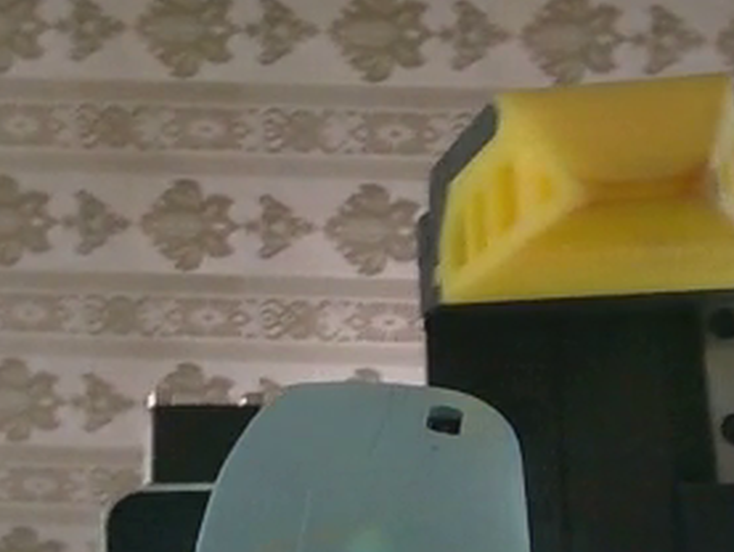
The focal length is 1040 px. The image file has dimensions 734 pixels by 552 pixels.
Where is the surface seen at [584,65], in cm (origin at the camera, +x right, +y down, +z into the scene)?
(15.3, -14.8, 72.9)

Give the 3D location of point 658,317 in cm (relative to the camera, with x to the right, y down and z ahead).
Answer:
(5.5, 0.8, 19.8)

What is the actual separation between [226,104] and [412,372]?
24.2 centimetres

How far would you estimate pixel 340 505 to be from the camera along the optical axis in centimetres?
8.6

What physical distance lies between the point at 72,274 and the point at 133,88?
0.147 meters

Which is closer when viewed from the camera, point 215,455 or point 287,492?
point 287,492

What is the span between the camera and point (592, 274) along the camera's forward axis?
0.135 meters

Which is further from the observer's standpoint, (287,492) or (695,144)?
(695,144)

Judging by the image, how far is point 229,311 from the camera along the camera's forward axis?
77.6 centimetres

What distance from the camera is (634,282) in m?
0.135

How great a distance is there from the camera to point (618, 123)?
137 mm

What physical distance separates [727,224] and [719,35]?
2.120 feet

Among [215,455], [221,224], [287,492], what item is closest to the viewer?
[287,492]

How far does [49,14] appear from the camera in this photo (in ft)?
2.356

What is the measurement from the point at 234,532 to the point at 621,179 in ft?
0.239

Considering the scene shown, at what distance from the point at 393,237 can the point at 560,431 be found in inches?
22.66

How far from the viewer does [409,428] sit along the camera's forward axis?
9.4 centimetres

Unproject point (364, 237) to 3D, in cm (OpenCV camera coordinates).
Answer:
(-0.2, -2.8, 76.1)

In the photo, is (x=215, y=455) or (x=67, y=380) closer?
(x=215, y=455)

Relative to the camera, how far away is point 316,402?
97 millimetres

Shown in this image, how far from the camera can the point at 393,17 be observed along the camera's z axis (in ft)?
2.363

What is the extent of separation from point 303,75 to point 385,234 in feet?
0.425

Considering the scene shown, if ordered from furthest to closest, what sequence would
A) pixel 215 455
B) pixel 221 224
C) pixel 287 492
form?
pixel 221 224 → pixel 215 455 → pixel 287 492
